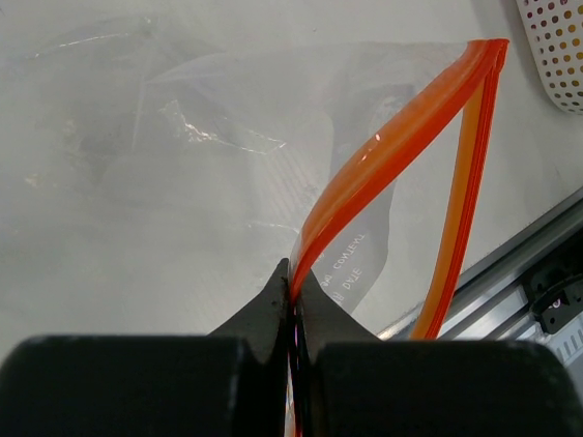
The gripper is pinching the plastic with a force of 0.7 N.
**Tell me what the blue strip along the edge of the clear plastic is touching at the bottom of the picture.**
The strip is orange rather than blue, and it is touching the black gripper fingers.

**What's the distance from my viewpoint to point <350, 266>? [m]**
I'd say 0.330 metres.

**Camera-to-spot at <396, 141> range? [m]**
Estimated at 0.113 metres.

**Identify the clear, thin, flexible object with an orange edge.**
It is a transparent plastic bag with an orange strip along its opening.

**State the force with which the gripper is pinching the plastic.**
0.7 N

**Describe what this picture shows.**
Black gripper fingers hold the orange edge of a clear plastic bag over a pale surface, with a white perforated object at the top right and a metal rail at the lower right.

